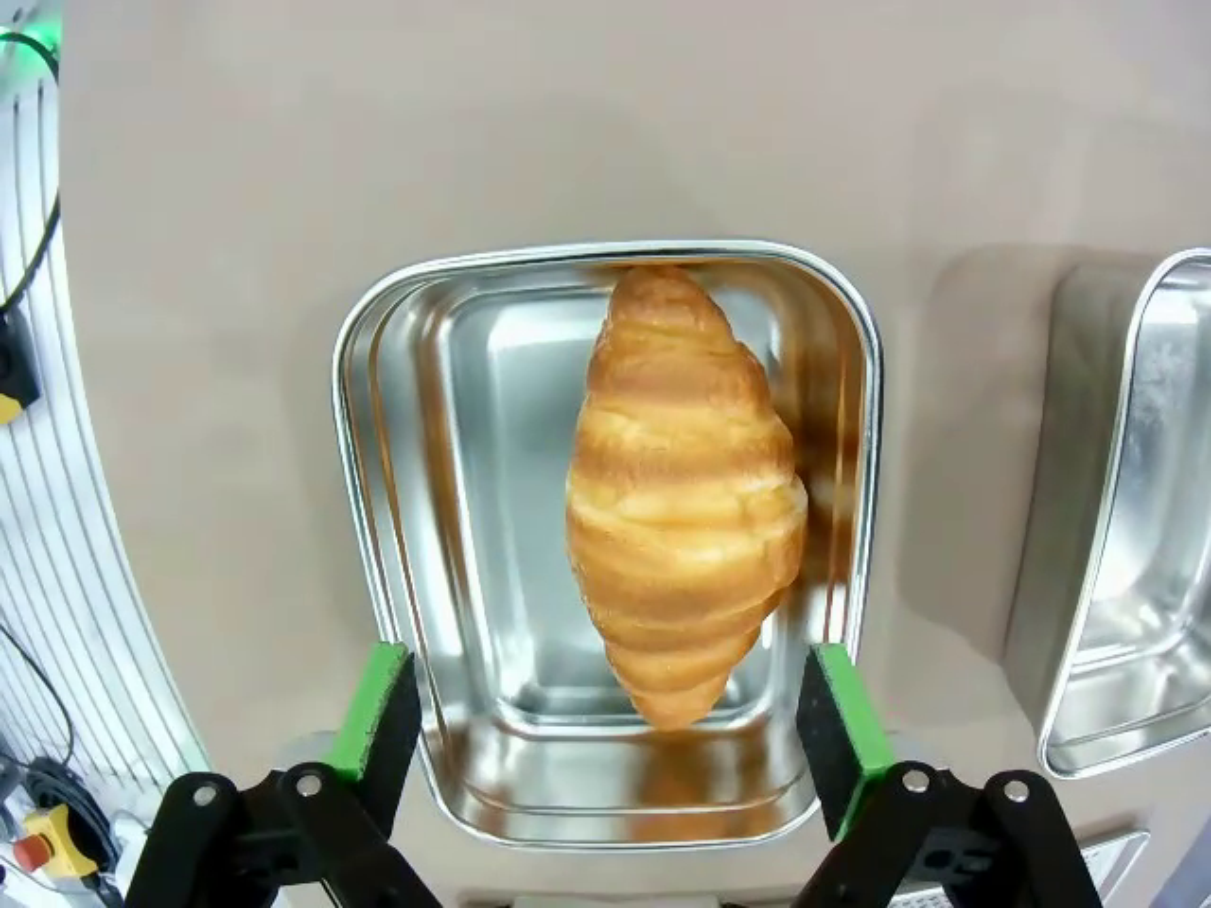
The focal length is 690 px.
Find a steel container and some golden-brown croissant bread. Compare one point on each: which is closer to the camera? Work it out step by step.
Steel container: at (460, 360), depth ≈ 20.2 cm
Golden-brown croissant bread: at (687, 500), depth ≈ 17.0 cm
Comparison: 17.0 < 20.2
Answer: golden-brown croissant bread
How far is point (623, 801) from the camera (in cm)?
21.7
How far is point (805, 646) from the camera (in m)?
0.21
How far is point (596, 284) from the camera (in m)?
0.19
